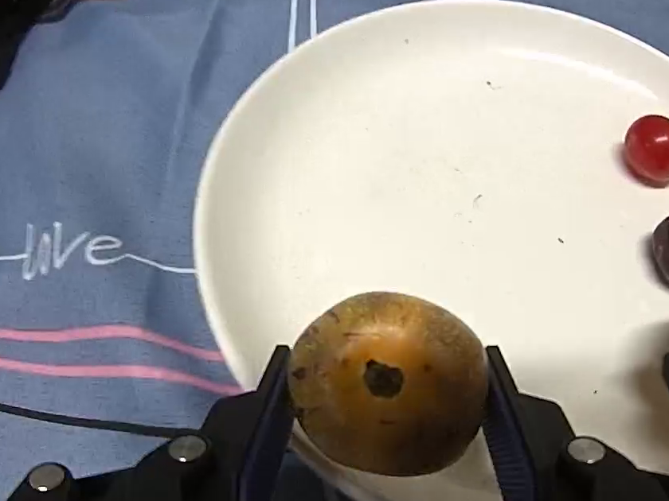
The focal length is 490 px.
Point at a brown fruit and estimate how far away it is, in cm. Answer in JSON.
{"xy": [386, 378], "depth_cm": 9.9}
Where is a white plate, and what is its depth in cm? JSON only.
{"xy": [435, 152], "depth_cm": 21.3}
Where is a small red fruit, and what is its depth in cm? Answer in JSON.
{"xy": [656, 149], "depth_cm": 18.9}
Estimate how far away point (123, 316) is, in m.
0.156
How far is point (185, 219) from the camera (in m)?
0.196
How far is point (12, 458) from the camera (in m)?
0.130
